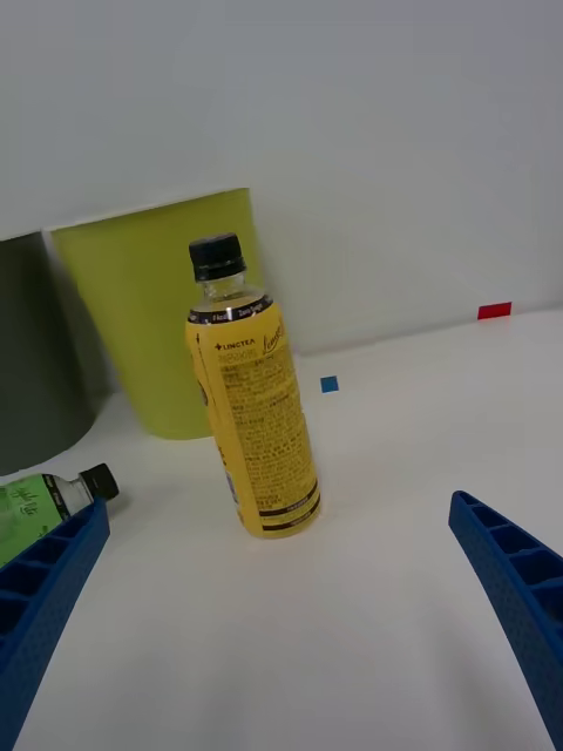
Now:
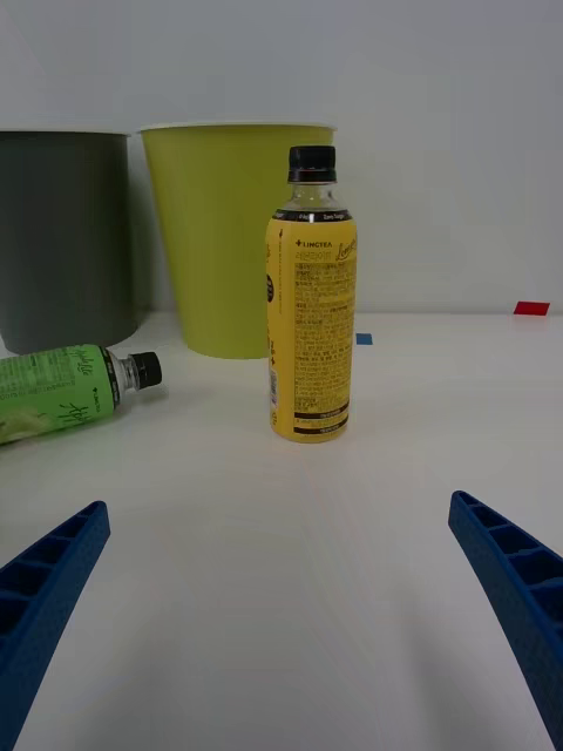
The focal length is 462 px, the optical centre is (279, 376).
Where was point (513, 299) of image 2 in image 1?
[474, 306]
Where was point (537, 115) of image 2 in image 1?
[456, 123]
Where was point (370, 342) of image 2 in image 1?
[335, 386]
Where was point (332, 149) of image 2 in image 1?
[234, 239]
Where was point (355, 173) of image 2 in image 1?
[286, 215]
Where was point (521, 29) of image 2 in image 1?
[419, 46]
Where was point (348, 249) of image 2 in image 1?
[275, 339]
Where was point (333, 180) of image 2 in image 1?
[243, 268]
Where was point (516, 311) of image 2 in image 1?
[479, 316]
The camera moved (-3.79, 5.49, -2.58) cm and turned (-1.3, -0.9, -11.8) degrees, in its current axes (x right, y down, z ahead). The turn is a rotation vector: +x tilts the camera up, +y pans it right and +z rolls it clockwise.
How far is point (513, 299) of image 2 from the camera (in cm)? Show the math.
In image 1: (474, 306)
Lens distortion: small
Corrected for the turn = (474, 306) rotated by (1.3, 0.9, 11.8) degrees = (495, 337)
Shift in y = 337 − 299 = 38 px
Pixels from centre = 337 − 376 = -39 px
Depth = (focal length × move down − pixels from centre × move ahead) / shift = (462 × 5.49 − (-39) × (-2.58)) / 38 = (2536.38 − 100.62) / 38 = 2435.76 / 38 = 64.1 cm
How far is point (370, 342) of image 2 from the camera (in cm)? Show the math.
In image 1: (335, 386)
Lens distortion: small
Corrected for the turn = (335, 386) rotated by (1.3, 0.9, 11.8) degrees = (340, 388)
Shift in y = 388 − 342 = 46 px
Pixels from centre = 388 − 376 = 12 px
Depth = (focal length × move down − pixels from centre × move ahead) / shift = (462 × 5.49 − 12 × (-2.58)) / 46 = (2536.38 − (-30.96)) / 46 = 2567.34 / 46 = 55.8 cm
